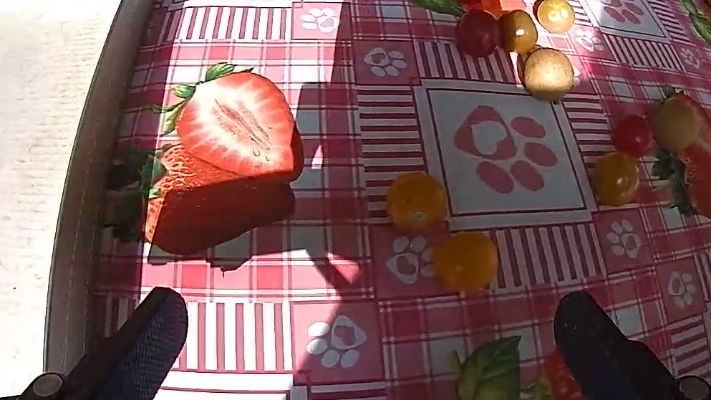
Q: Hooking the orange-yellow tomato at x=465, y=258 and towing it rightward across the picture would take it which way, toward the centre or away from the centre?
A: away from the centre
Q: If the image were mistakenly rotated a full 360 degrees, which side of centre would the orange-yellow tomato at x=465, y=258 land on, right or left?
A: right
